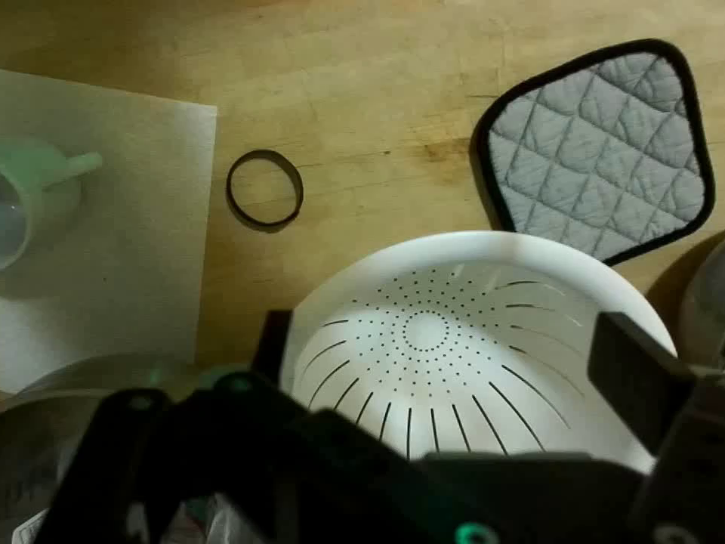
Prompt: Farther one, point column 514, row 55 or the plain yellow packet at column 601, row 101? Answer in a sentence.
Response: I can't answer that: there isn't a plain yellow packet in the photo.

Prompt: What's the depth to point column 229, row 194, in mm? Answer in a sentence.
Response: The camera is separated from point column 229, row 194 by 434 mm.

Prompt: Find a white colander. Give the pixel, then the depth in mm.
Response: column 467, row 252, 300 mm

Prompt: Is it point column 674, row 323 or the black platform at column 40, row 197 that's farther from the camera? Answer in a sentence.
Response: I can't find the black platform in this picture.

